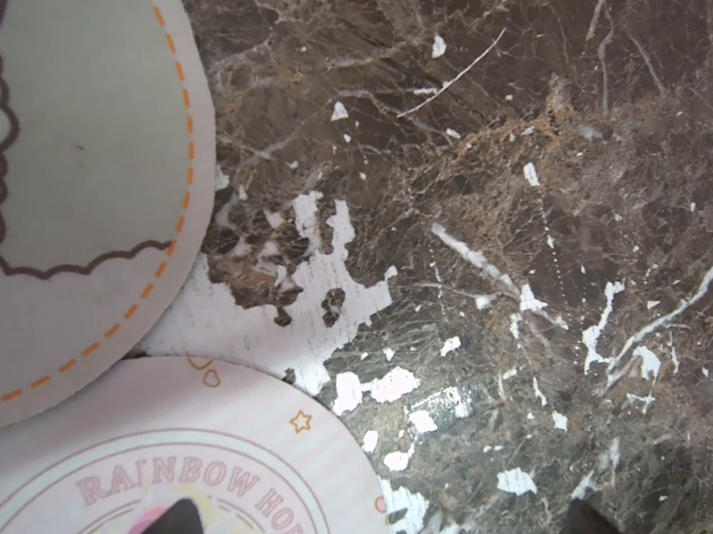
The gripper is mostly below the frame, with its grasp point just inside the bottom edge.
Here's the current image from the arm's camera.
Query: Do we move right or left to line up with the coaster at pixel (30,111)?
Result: left
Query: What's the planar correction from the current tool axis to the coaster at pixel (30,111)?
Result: left 10.6 cm, up 8.4 cm
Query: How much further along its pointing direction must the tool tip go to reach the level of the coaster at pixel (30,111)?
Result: 6.4 cm
